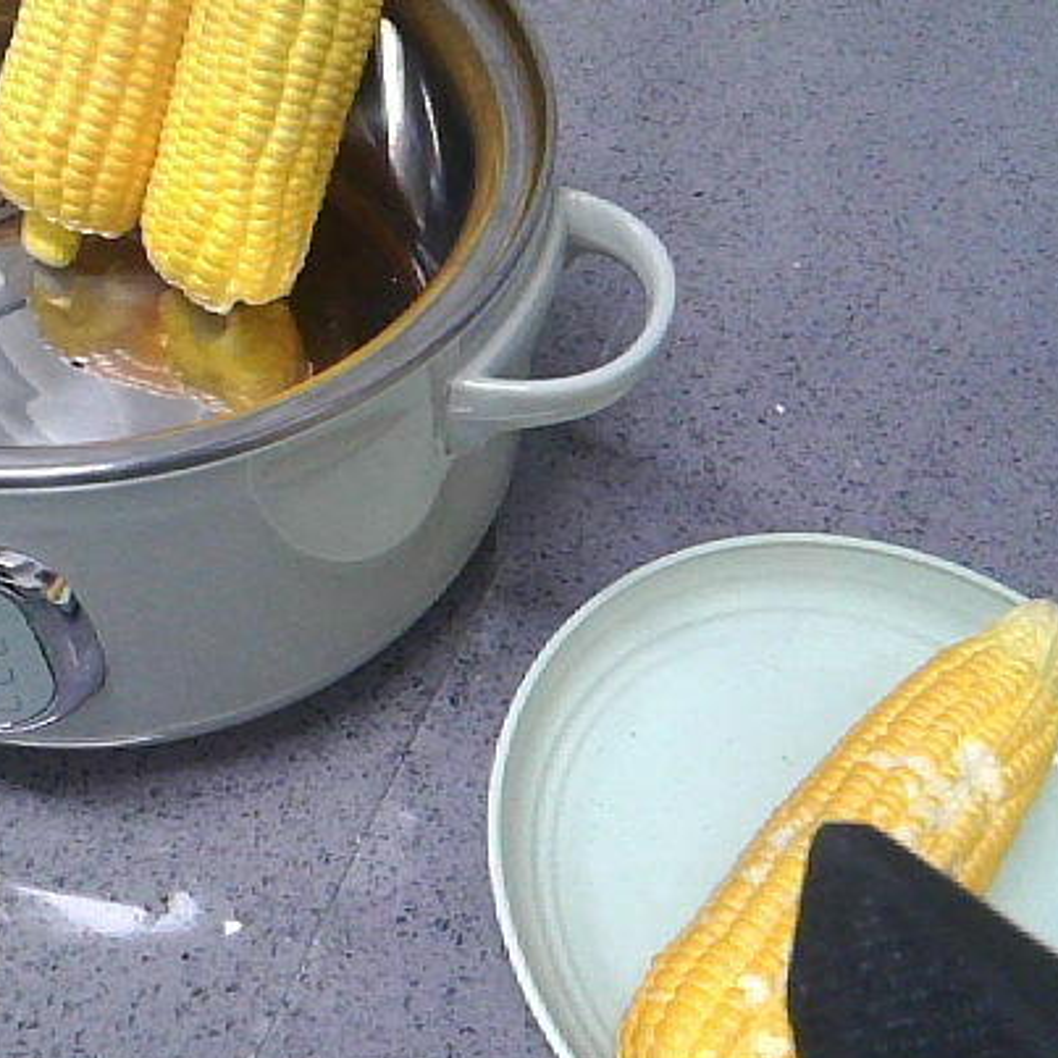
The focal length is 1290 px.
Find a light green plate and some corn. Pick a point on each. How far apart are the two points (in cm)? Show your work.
Light green plate: at (681, 702), depth: about 37.5 cm
Corn: at (274, 66), depth: about 33.5 cm
Gap in the image plane: about 20.2 cm
Depth gap = 37.5 - 33.5 = 4.0 cm
Total distance = sqrt(gap in the image plane^2 + depth gap^2) = sqrt(20.2^2 + 4.0^2) = 20.6 cm
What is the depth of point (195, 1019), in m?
0.329
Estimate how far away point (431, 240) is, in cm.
37.5
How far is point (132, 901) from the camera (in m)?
0.344
